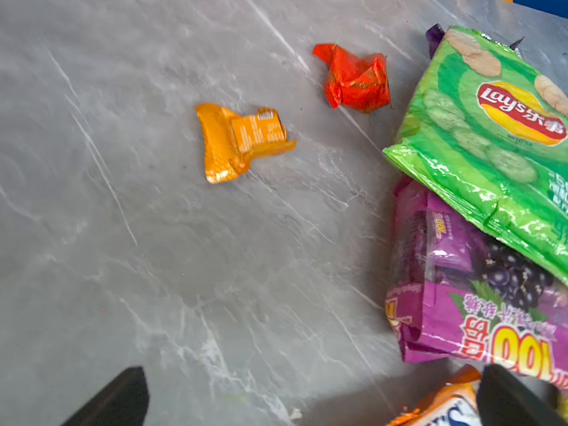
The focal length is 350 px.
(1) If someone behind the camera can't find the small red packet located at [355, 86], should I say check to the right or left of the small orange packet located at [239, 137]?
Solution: right
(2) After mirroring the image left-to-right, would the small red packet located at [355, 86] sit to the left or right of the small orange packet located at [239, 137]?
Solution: left
